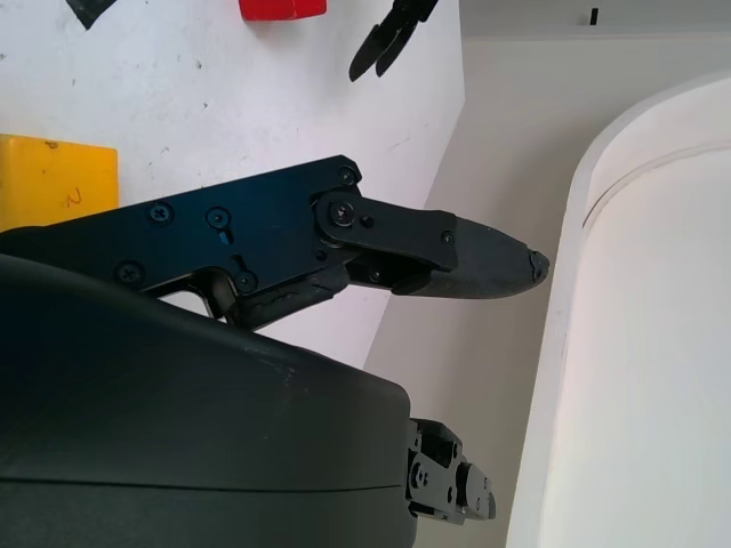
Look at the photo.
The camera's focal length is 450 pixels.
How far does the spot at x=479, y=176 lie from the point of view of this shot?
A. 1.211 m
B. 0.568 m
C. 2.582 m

A

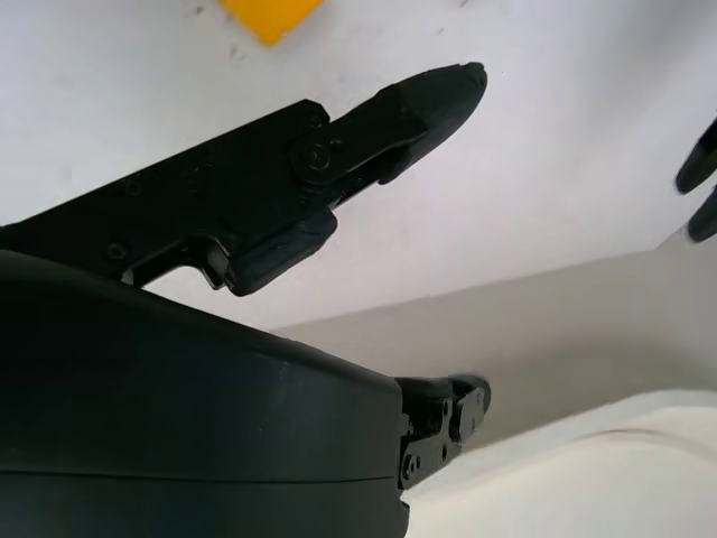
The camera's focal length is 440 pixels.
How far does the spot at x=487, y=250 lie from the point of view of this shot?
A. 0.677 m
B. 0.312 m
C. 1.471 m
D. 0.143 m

A

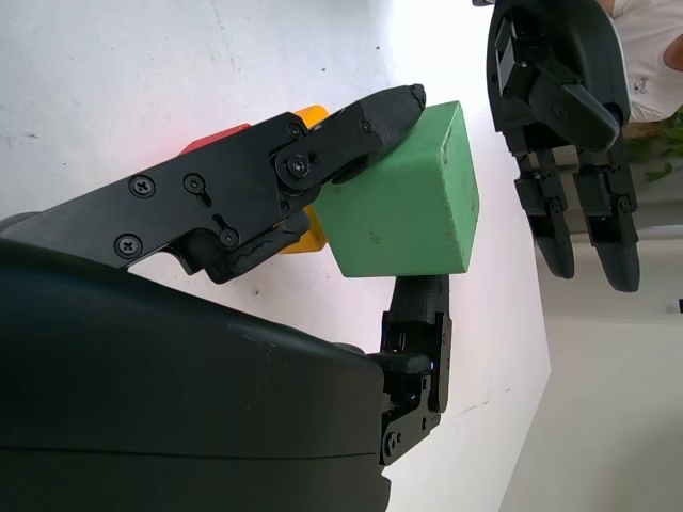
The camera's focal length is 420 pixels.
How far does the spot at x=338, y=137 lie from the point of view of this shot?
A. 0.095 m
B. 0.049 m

A

